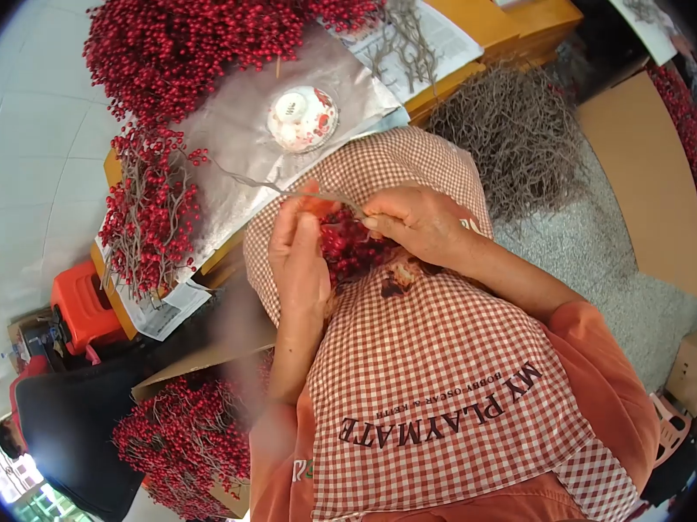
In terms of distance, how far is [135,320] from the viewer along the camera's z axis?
0.753 meters

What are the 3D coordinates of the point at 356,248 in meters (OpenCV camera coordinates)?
(0.012, -0.019, 0.396)

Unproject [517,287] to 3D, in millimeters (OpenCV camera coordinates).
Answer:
(184, 29, 250)

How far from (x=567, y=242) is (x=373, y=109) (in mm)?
893

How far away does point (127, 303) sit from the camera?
0.726 metres

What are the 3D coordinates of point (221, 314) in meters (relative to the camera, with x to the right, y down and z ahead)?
(-0.573, 0.242, 1.099)

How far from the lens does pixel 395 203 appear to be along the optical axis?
0.248m

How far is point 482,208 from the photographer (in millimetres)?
534

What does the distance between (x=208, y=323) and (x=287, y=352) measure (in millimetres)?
1018

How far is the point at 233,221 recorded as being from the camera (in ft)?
1.467

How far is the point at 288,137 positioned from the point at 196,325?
3.745 ft

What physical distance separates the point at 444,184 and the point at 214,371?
86.5 cm

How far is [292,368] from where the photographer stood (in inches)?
12.03

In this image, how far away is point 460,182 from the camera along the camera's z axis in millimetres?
520

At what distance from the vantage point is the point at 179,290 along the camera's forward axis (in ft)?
2.241

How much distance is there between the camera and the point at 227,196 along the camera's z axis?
0.438 m

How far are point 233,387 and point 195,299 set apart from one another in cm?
31.7

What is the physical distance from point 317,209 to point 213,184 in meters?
0.273
